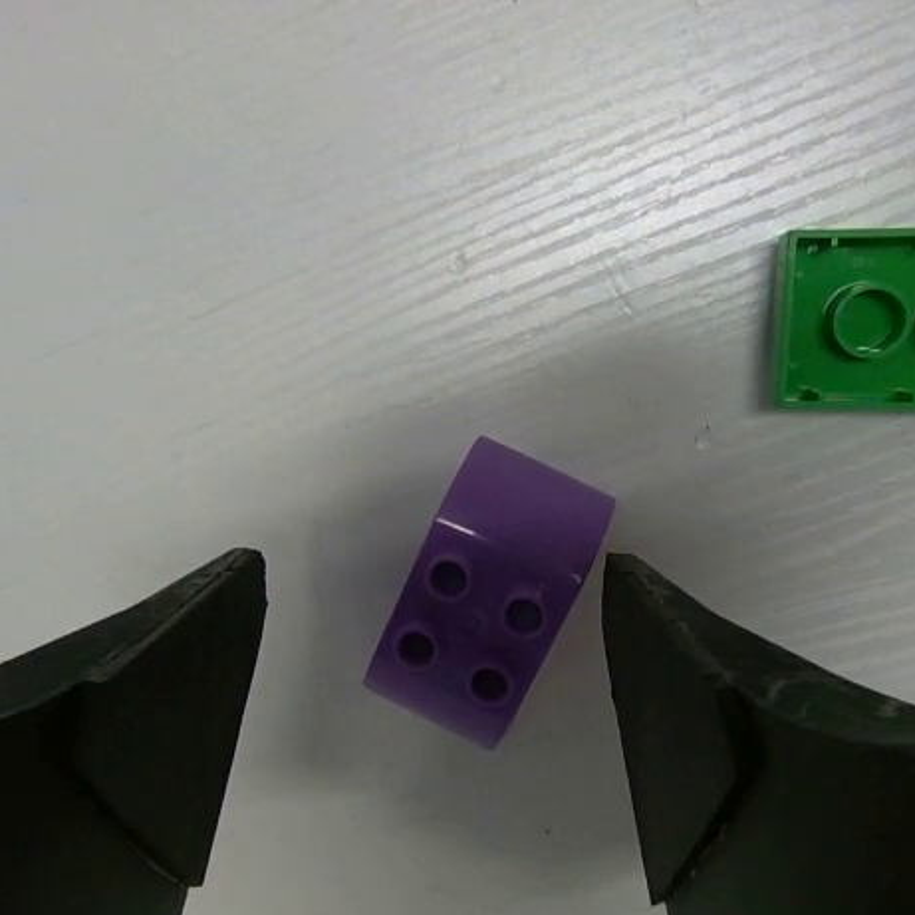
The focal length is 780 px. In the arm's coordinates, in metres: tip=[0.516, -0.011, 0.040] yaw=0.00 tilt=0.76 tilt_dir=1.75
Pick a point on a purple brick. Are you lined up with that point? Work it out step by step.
Purple brick: pixel (491, 596)
Where the gripper would land if lowered straight down: (430, 570)
Offset right in the image ~ 0.012 m
Offset up in the image ~ -0.005 m
Image right, in the arm's axes = (cos(yaw), sin(yaw)) = (cos(0.00), sin(0.00)) = (1.000, 0.000)
Image up, in the arm's axes = (-sin(yaw), cos(yaw)) = (0.000, 1.000)
Move = offset right * image right + offset up * image up = 0.012 * (1.000, 0.000) + (-0.005) * (0.000, 1.000) = (0.012, -0.005) m
Target = tip + move = (0.516, -0.011) + (0.012, -0.005) = (0.528, -0.016) m
Distance to move = sqrt(0.012**2 + (-0.005)**2) = 0.013 m
Lined up (within 0.02 m)? 0.013 < 0.02, so yes
